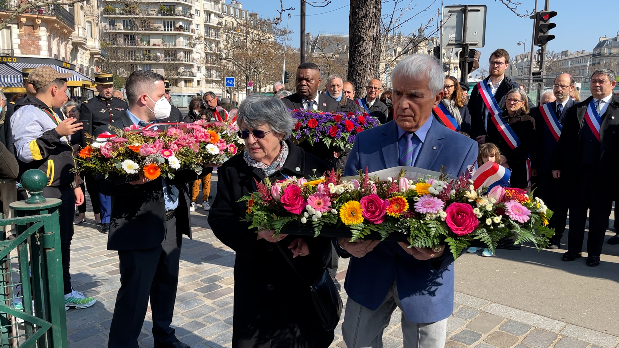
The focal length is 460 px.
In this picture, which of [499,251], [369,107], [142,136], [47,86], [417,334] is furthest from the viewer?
[369,107]

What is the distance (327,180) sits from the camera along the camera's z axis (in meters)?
2.27

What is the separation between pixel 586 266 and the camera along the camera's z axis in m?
6.05

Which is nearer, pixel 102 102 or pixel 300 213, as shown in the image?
pixel 300 213

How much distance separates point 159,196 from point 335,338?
196cm

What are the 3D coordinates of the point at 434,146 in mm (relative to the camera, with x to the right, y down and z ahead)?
(651, -145, 2400)

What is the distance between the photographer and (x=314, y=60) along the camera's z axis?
4609 cm

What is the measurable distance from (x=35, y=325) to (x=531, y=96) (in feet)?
69.3

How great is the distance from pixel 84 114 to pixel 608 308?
8394mm

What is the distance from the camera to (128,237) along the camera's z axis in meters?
3.42

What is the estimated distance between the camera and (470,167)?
2.38 metres

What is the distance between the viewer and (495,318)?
4461mm

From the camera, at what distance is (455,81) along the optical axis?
669 cm

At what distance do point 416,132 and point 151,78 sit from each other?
7.76ft

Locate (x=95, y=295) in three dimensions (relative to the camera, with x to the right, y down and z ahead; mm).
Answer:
(-2369, 1346, 5105)

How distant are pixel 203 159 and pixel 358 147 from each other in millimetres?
1497

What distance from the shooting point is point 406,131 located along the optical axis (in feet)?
8.01

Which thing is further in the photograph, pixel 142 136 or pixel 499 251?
pixel 499 251

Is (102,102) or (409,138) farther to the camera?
(102,102)

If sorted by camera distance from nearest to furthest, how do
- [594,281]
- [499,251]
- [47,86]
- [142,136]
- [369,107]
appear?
[142,136]
[47,86]
[594,281]
[499,251]
[369,107]

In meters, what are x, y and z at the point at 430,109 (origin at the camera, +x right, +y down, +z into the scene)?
(0.63, -0.34, 2.41)

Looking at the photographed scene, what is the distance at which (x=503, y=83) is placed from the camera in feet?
23.1

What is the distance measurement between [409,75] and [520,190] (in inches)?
29.9
